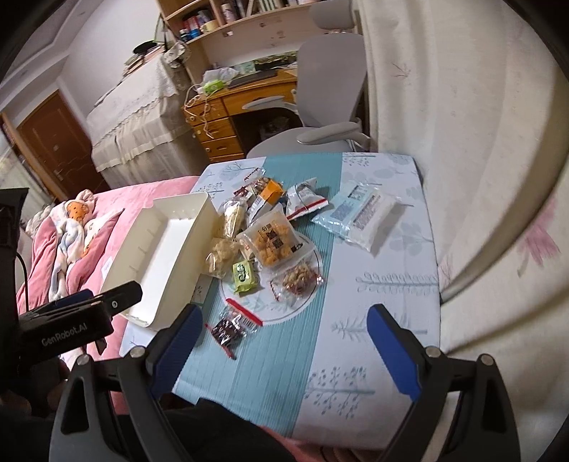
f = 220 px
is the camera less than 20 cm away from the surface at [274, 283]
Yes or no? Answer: no
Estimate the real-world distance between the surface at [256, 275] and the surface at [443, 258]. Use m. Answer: 0.344
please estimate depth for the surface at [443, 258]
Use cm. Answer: 29.8
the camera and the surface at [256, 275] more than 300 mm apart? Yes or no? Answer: yes
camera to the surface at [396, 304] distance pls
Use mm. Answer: 312
